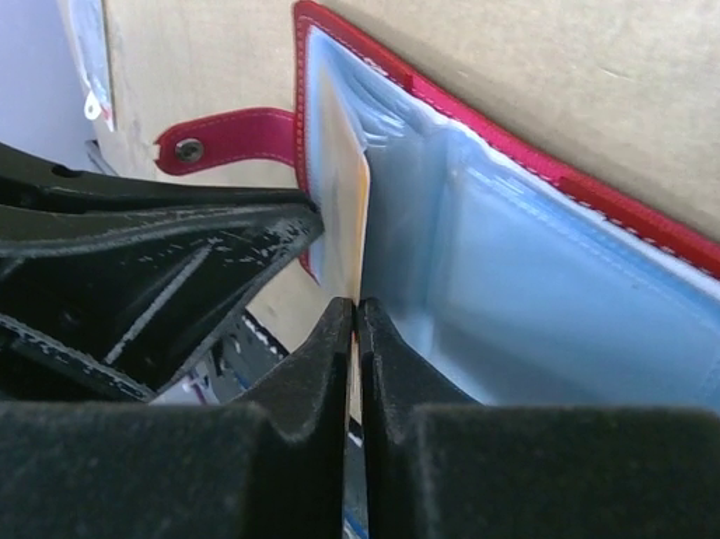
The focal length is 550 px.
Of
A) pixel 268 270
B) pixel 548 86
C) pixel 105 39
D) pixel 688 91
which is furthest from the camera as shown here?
pixel 105 39

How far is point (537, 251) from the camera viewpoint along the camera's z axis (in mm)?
114

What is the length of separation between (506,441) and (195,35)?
0.845 feet

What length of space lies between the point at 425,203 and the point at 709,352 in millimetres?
71

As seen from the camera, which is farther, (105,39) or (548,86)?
(105,39)

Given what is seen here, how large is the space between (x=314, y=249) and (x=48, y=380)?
9.4 cm

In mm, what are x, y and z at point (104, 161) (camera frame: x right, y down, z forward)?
(-291, -123, 618)

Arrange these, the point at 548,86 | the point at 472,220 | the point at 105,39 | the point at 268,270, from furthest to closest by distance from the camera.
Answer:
the point at 105,39
the point at 268,270
the point at 472,220
the point at 548,86

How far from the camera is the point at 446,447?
3.3 cm

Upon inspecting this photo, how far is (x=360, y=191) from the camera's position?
5.84 inches

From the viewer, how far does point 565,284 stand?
11.1cm

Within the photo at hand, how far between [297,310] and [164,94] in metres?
0.163

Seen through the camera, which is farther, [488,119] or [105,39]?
[105,39]

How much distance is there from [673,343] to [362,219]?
0.267 ft

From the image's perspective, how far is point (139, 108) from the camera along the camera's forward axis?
15.19 inches

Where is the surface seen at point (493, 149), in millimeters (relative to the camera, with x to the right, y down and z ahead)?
(28, -25, 113)

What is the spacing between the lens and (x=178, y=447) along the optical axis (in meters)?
0.033

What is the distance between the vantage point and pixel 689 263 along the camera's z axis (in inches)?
3.46

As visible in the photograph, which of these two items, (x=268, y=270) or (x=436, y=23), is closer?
(x=436, y=23)

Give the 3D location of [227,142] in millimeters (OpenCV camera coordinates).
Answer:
(-46, -44, 189)

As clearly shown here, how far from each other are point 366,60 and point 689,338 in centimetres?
9.5

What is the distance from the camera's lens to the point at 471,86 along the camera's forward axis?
0.118 meters

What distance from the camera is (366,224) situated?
0.165m
